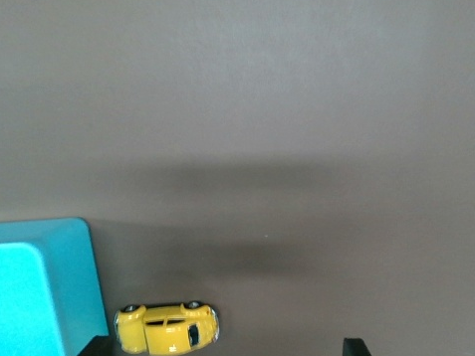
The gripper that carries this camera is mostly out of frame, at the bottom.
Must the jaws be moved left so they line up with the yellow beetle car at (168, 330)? Yep.
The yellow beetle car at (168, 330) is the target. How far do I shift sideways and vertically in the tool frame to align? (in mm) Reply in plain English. Shift 78 mm left and 91 mm down.
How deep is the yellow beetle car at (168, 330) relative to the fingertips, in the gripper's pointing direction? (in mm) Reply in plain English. About 222 mm, forward only.
